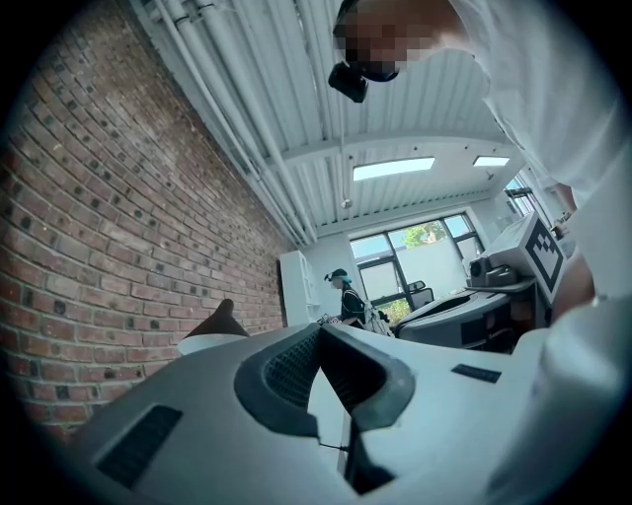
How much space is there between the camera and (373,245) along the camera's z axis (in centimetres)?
345.8

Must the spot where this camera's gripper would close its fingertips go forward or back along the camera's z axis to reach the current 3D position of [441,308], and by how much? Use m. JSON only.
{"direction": "forward", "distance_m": 0.020}

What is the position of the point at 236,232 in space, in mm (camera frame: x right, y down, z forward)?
(-680, -159, 1154)

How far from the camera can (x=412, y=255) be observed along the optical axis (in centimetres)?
320.6

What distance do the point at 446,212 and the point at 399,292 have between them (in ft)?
8.279

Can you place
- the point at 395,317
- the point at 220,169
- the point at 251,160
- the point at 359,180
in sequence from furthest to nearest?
the point at 395,317
the point at 359,180
the point at 251,160
the point at 220,169

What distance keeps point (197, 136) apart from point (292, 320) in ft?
6.163

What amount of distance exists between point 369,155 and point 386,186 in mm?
897

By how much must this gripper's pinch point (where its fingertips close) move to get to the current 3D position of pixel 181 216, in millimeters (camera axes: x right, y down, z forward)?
(-735, -239, 512)

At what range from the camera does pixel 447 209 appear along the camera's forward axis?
3.108m

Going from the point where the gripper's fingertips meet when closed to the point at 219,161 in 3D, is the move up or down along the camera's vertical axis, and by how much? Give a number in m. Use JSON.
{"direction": "up", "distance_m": 0.828}

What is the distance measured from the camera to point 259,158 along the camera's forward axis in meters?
1.271

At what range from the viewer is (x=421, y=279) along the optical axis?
2985mm

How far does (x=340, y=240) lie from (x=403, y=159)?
207.7 cm

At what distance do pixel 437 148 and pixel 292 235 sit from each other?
3.056 metres

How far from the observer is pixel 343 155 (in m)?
1.849

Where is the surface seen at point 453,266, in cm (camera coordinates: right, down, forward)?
(332.9, 38.2, 292.2)

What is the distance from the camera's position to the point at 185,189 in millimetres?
659

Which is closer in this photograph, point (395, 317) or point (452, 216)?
point (395, 317)

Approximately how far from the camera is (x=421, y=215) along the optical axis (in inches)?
126.83

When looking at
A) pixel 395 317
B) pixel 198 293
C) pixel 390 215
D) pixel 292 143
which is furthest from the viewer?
pixel 390 215

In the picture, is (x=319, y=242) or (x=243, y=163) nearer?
(x=243, y=163)

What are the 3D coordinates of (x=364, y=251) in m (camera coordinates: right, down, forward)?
(1.106, -0.006, 3.437)

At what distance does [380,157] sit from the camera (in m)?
1.971

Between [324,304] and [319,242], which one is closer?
[324,304]

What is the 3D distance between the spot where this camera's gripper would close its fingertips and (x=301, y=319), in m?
1.592

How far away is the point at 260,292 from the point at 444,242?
427.2 centimetres
